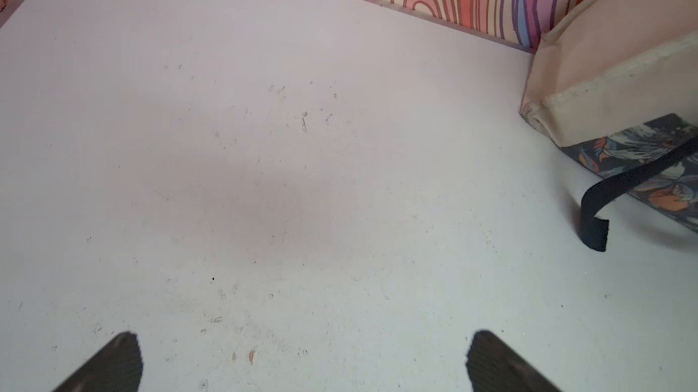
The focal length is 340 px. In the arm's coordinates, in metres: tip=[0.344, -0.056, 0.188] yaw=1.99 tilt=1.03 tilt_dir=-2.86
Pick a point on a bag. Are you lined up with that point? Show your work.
Bag: at (655, 35)
Spot straight below the gripper: (245, 370)
Error right in the image: about 0.336 m
Error up in the image: about 0.246 m
Image right, in the arm's axes = (cos(yaw), sin(yaw)) = (cos(1.99), sin(1.99)) = (-0.407, 0.913)
Image up, in the arm's axes = (-sin(yaw), cos(yaw)) = (-0.913, -0.407)
Move = error right * image right + error up * image up = 0.336 * (-0.407, 0.913) + 0.246 * (-0.913, -0.407) = (-0.361, 0.207) m
Target = tip + move = (0.344, -0.056) + (-0.361, 0.207) = (-0.017, 0.151) m
Length of the move = sqrt((-0.361)^2 + 0.207^2) = 0.416 m
Lined up (within 0.02 m)? 0.416 >= 0.02, so no
